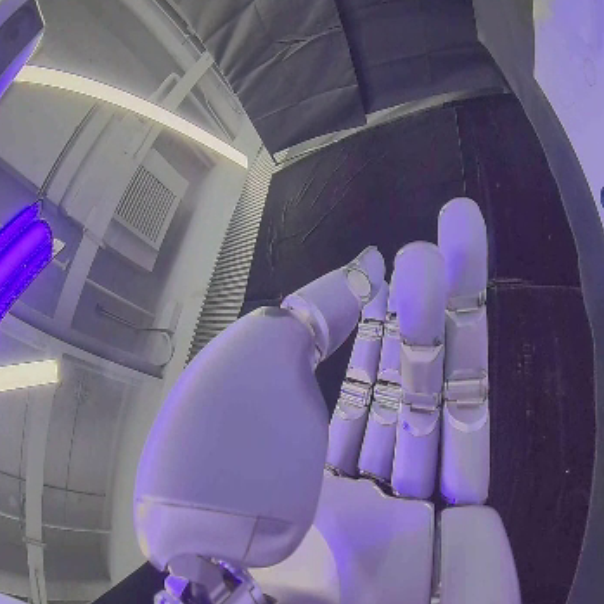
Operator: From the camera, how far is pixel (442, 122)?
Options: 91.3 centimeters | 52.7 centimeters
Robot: 91.3 centimeters
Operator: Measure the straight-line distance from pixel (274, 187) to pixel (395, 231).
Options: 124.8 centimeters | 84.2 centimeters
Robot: 84.2 centimeters
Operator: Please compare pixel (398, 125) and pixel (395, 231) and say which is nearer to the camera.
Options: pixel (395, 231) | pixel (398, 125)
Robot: pixel (395, 231)
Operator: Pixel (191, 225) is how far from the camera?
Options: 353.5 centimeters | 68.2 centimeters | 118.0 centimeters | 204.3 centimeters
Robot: 204.3 centimeters
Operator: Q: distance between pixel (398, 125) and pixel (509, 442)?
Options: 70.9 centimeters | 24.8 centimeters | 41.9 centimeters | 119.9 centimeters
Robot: 119.9 centimeters
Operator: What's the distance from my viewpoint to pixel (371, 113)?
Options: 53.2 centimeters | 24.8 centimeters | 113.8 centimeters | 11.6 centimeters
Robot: 113.8 centimeters
